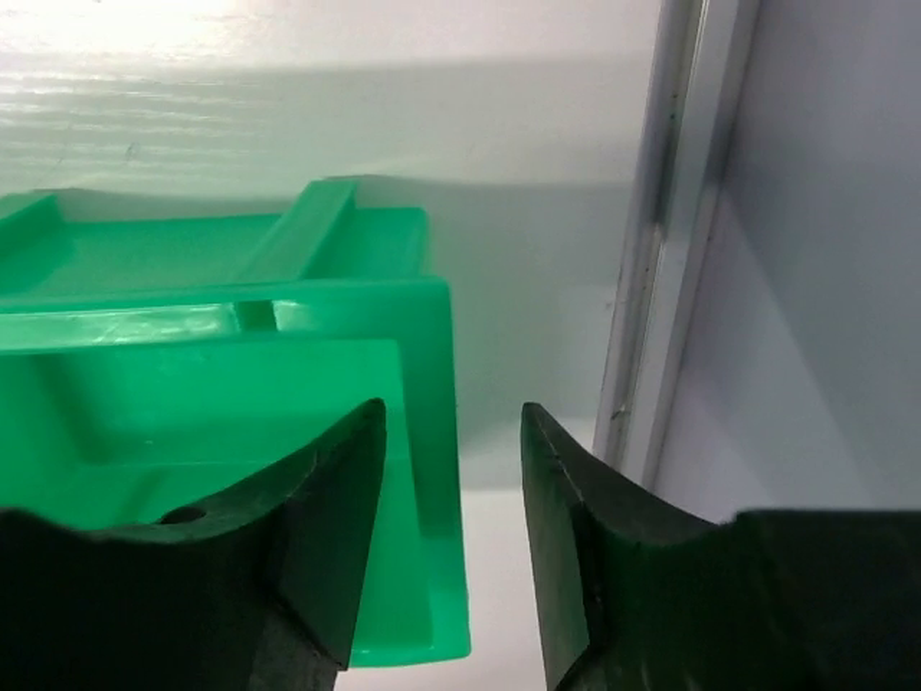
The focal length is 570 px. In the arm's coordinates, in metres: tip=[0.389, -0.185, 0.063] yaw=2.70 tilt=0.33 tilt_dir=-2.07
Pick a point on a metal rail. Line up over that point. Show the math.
Metal rail: at (677, 245)
Going straight down, the gripper lands at: (451, 413)
Offset right in the picture ≈ 0.077 m
Offset up in the picture ≈ 0.020 m
Picture right, in the arm's axes = (cos(yaw), sin(yaw)) = (cos(2.70), sin(2.70)) = (-0.904, 0.427)
Picture up, in the arm's axes = (-sin(yaw), cos(yaw)) = (-0.427, -0.904)
Move = offset right × picture right + offset up × picture up = 0.077 × (-0.904, 0.427) + 0.020 × (-0.427, -0.904) = (-0.078, 0.015) m
Goal = tip + move = (0.389, -0.185) + (-0.078, 0.015) = (0.311, -0.170) m
Distance to move = √((-0.078)² + 0.015²) = 0.079 m
Lined up before moving (within 0.02 m)? 0.079 ≥ 0.02, so no
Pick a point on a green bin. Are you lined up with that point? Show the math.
Green bin: at (432, 360)
Going straight down, the gripper lands at: (451, 413)
Offset right in the picture ≈ -0.002 m
Offset up in the picture ≈ 0.034 m
Picture right, in the arm's axes = (cos(yaw), sin(yaw)) = (cos(2.70), sin(2.70)) = (-0.904, 0.427)
Picture up, in the arm's axes = (-sin(yaw), cos(yaw)) = (-0.427, -0.904)
Move = offset right × picture right + offset up × picture up = -0.002 × (-0.904, 0.427) + 0.034 × (-0.427, -0.904) = (-0.013, -0.032) m
Goal = tip + move = (0.389, -0.185) + (-0.013, -0.032) = (0.376, -0.217) m
Distance to move = √((-0.013)² + (-0.032)²) = 0.035 m
Lined up (within 0.02 m)? 0.035 ≥ 0.02, so no
